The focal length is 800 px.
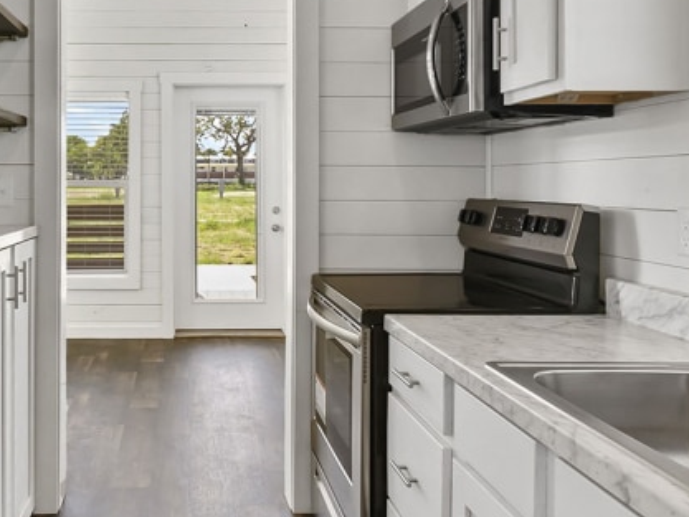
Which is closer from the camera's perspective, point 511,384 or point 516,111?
point 511,384

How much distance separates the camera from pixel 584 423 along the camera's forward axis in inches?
50.1

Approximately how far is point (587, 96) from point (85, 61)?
4.61 meters

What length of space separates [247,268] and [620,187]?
4.38 meters

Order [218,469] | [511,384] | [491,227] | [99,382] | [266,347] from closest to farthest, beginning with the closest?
[511,384]
[491,227]
[218,469]
[99,382]
[266,347]

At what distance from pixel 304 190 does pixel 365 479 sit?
1.15 metres

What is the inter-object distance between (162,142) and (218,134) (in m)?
0.47

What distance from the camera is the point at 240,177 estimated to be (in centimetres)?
628

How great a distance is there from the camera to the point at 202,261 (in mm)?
6314

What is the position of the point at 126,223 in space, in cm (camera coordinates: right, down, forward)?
(-170, -26, 606)

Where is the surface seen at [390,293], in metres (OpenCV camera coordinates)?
(0.13, 0.10, 2.53)

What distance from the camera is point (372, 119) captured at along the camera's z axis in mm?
3085

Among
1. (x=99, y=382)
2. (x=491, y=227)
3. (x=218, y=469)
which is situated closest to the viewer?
(x=491, y=227)

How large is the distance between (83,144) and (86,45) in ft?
2.51

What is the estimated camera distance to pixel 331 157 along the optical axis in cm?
307

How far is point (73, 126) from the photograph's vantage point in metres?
5.90

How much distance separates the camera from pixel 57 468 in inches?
116

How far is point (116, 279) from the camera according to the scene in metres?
6.10

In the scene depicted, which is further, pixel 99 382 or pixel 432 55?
pixel 99 382

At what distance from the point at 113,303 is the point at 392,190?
3629 millimetres

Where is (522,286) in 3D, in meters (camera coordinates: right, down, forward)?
(0.51, 0.07, 2.53)

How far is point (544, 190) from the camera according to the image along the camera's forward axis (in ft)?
8.97

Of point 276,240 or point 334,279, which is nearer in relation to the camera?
point 334,279
